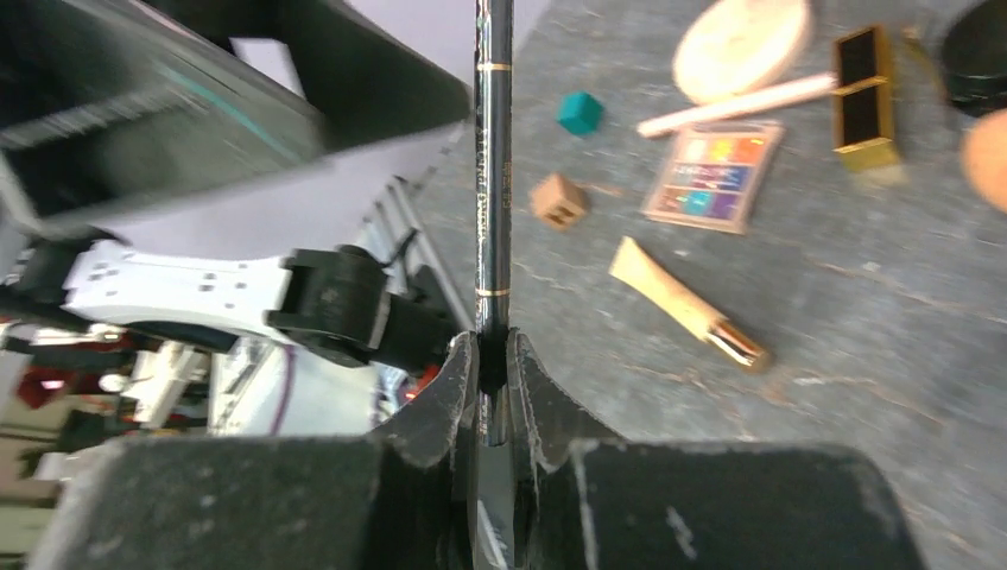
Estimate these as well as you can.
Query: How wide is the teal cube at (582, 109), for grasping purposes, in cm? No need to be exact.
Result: Roughly 4 centimeters.
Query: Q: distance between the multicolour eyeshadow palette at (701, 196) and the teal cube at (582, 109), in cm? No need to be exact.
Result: Around 15 centimeters, point to point.
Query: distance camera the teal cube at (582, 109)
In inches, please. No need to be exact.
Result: About 17 inches.
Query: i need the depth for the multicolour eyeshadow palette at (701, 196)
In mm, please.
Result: Roughly 330 millimeters from the viewpoint.
